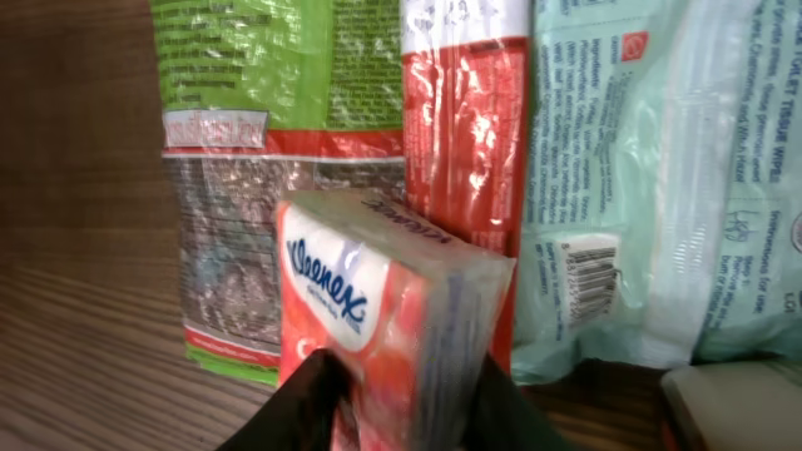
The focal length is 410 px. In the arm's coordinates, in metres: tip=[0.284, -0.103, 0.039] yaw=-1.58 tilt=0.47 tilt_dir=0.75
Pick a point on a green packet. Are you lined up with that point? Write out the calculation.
Green packet: at (639, 58)
Spot straight below the gripper: (397, 370)
Offset right in the image ~ 0.047 m
Offset up in the image ~ 0.069 m
Image right, in the arm's axes = (cos(yaw), sin(yaw)) = (cos(-1.58), sin(-1.58)) = (-0.009, -1.000)
Image up, in the arm's axes = (-sin(yaw), cos(yaw)) = (1.000, -0.009)
Move = offset right * image right + offset up * image up = 0.047 * (-0.009, -1.000) + 0.069 * (1.000, -0.009) = (0.069, -0.048) m
Target = tip + move = (0.284, -0.103) + (0.069, -0.048) = (0.353, -0.151) m
Length of the move = sqrt(0.069**2 + (-0.048)**2) = 0.084 m
Lined up (within 0.02 m)? 0.084 >= 0.02, so no
